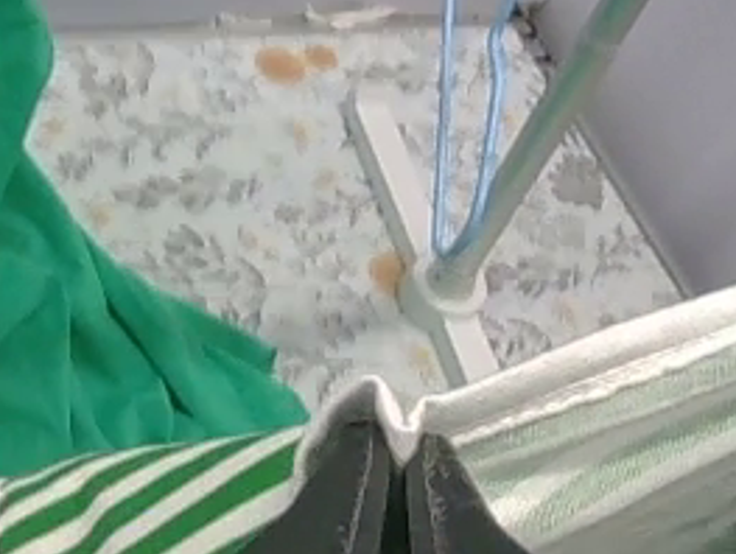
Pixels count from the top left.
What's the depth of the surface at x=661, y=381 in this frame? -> 16.6 cm.
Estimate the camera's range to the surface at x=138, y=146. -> 76.5 cm.
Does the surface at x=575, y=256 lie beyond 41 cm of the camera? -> Yes.
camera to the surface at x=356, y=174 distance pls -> 82.4 cm.
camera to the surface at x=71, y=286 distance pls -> 63.8 cm.
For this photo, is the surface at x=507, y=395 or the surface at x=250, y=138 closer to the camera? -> The surface at x=507, y=395.
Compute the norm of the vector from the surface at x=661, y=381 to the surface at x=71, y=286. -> 51.9 cm.
